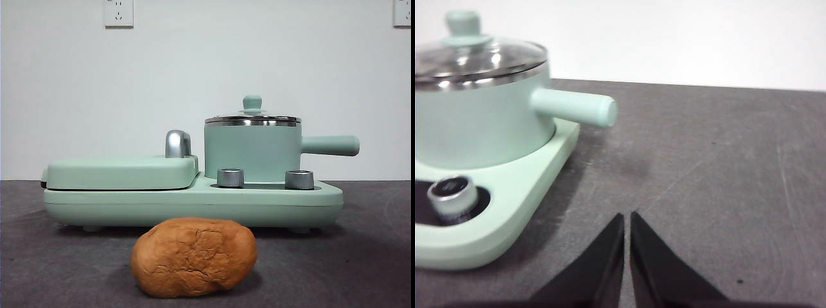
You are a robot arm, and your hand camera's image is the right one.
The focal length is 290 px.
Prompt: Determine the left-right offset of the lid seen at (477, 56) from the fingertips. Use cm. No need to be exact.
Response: Estimate: 14 cm to the left.

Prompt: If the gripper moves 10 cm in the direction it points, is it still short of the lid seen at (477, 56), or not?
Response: yes

